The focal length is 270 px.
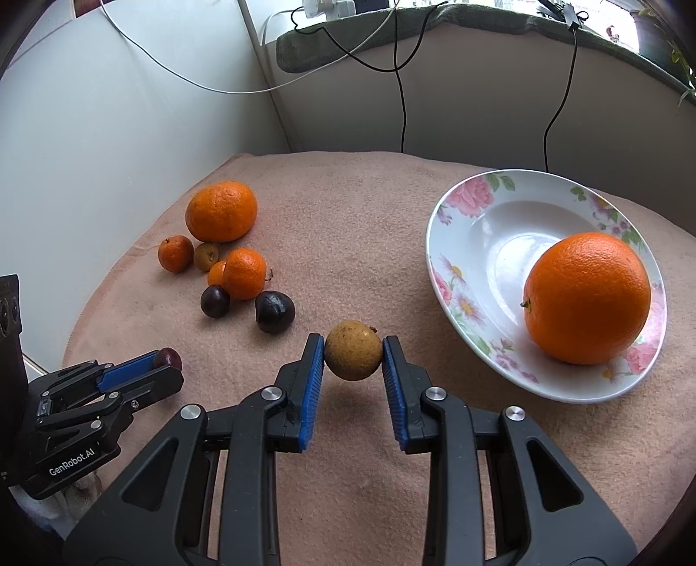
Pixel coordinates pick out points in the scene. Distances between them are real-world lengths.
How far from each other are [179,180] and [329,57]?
31.1 cm

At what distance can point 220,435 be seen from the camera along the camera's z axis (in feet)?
0.20

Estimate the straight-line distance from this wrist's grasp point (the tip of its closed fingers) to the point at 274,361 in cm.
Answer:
5.4

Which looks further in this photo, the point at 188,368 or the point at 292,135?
the point at 292,135

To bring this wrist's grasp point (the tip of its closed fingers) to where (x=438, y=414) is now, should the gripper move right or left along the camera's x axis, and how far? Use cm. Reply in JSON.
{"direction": "right", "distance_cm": 2.5}

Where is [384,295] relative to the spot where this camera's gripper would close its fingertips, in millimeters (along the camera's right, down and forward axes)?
(21, -24, 39)

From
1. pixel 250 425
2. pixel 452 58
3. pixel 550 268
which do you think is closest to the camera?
pixel 250 425

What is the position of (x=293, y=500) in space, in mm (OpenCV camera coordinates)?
(-28, 109, 94)

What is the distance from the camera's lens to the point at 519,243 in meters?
0.16

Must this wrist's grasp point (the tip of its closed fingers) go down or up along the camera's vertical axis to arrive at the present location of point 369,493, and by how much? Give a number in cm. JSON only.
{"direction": "down", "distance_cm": 6.3}

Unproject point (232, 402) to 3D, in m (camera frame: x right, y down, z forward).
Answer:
(-0.070, 0.076, 0.136)

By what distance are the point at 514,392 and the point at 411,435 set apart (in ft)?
0.26

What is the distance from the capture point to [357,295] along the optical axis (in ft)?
0.57

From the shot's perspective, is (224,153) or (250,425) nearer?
(250,425)

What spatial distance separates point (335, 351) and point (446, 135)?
1.242 feet

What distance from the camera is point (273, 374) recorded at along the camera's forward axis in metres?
0.14

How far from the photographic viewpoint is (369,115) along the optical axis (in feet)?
1.27

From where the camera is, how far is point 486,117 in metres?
0.30

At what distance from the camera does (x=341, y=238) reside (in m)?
0.21

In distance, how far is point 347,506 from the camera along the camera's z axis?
0.09 metres

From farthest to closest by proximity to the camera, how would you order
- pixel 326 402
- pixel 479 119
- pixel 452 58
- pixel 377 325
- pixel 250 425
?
pixel 479 119 → pixel 452 58 → pixel 377 325 → pixel 326 402 → pixel 250 425

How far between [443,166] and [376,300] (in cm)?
17.5

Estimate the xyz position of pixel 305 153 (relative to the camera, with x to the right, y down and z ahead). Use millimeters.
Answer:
(-61, -167, 339)

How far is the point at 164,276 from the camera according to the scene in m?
0.24

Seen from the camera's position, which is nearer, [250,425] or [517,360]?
[250,425]

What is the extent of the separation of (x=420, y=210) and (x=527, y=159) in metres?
0.26

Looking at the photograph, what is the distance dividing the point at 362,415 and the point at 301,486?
0.05 meters
